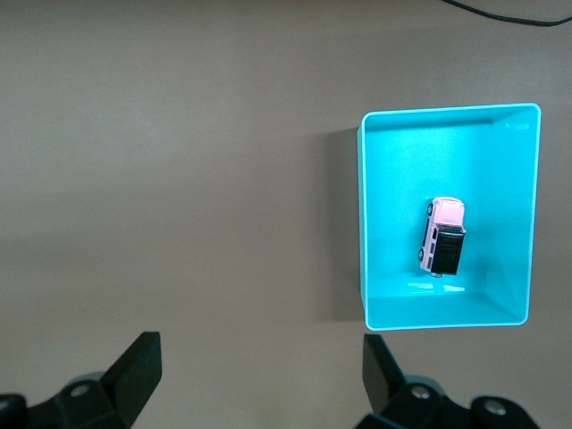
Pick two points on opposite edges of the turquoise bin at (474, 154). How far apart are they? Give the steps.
True size ≈ 23.7 cm
Edges: (360, 219), (533, 214)
Size in the image = √((533 - 360)² + (219 - 214)²) = 173 px
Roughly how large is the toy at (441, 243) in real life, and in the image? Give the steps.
True size ≈ 13.1 cm
Edges: (435, 276), (450, 197)
Size in the image = √((450 - 435)² + (276 - 197)²) = 80 px
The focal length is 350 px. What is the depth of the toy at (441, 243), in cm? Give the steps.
Depth = focal length · true size / size in the image = 350 · 13.1 / 80 = 57.3 cm
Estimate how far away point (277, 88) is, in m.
0.55
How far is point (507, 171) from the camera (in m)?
0.51
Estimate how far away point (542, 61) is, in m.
0.53
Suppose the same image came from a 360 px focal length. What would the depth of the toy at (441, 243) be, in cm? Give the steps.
Depth = focal length · true size / size in the image = 360 · 13.1 / 80 = 59.0 cm
